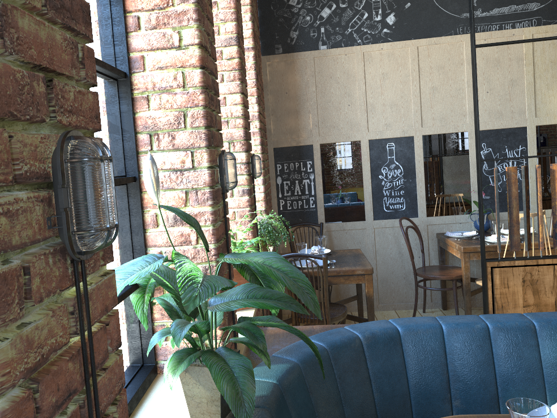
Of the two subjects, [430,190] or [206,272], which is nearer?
[206,272]

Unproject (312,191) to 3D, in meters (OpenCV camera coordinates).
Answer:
(0.33, -0.17, 4.85)

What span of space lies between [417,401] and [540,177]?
66.5 inches

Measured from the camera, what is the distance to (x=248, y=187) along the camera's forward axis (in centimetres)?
285

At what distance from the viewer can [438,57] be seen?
4.69 meters

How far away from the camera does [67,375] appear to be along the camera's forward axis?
0.57m

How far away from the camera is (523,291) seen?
3.10m

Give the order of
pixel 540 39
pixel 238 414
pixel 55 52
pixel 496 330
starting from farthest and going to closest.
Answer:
pixel 540 39
pixel 496 330
pixel 238 414
pixel 55 52

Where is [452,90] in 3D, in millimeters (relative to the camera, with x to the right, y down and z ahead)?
(1588, -1091, 4711)

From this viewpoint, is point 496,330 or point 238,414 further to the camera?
point 496,330

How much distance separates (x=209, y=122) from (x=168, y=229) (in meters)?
0.38

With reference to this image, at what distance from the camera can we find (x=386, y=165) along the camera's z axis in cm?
480

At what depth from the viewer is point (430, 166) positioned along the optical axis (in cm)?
479

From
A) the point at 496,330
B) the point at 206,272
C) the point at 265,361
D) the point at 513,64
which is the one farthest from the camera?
the point at 513,64

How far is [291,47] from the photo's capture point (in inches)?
187

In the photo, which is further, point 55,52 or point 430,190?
point 430,190

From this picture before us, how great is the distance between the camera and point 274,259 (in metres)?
1.29

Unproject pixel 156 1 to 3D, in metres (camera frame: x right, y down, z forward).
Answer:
(-0.40, -0.68, 1.58)

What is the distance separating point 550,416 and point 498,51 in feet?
12.6

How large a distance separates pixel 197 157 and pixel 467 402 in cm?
139

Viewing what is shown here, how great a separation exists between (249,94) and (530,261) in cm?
230

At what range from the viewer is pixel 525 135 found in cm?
473

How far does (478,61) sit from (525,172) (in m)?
2.03
